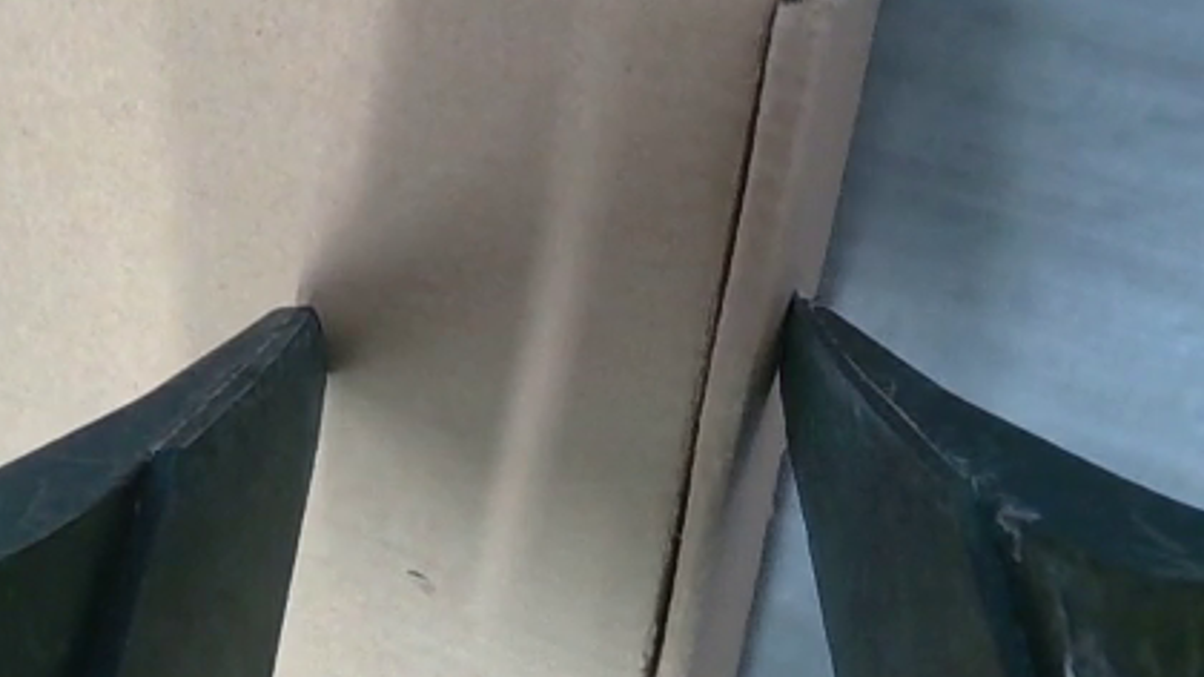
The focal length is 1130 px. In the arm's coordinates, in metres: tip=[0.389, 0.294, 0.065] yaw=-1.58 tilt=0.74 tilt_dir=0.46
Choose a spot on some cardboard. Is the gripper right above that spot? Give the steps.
Cardboard: pixel (35, 101)
Spot straight below the gripper: (541, 322)
Error right in the image ~ -0.074 m
Error up in the image ~ 0.026 m
Image right, in the arm's axes = (cos(yaw), sin(yaw)) = (cos(-1.58), sin(-1.58)) = (-0.009, -1.000)
Image up, in the arm's axes = (-sin(yaw), cos(yaw)) = (1.000, -0.009)
Move = error right * image right + error up * image up = -0.074 * (-0.009, -1.000) + 0.026 * (1.000, -0.009) = (0.027, 0.074) m
New position = tip + move = (0.389, 0.294) + (0.027, 0.074) = (0.416, 0.368) m
Distance to move = sqrt(0.027**2 + 0.074**2) = 0.079 m
Lined up (within 0.02 m)? 0.079 >= 0.02, so no
